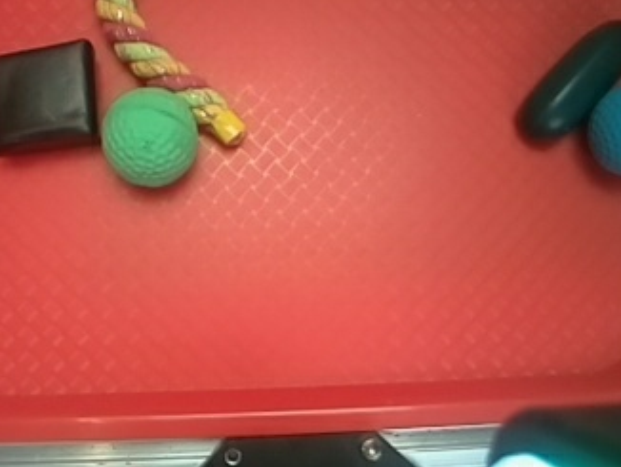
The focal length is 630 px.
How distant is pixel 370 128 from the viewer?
298 mm

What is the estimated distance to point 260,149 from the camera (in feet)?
0.954

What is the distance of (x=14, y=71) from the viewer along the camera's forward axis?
265 mm

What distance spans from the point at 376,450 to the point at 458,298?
0.262 feet

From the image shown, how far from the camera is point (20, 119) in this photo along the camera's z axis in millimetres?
263

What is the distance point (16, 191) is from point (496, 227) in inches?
8.70

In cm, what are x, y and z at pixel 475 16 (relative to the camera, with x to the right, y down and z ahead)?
(7.9, -10.4, 31.1)

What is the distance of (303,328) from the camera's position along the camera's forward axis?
0.283 meters

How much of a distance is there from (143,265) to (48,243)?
0.044 metres

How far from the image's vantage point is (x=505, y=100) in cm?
30.8

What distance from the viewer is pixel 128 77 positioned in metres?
0.288

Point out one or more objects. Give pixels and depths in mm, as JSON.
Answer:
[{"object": "red tray", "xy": [252, 366], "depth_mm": 278}, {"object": "black block", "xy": [40, 96], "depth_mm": 265}, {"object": "green ball", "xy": [151, 138], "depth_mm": 253}]

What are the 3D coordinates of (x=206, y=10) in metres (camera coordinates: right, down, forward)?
(-0.048, -0.104, 0.296)

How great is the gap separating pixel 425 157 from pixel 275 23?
94 mm

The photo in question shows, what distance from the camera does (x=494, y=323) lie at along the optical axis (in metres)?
0.294
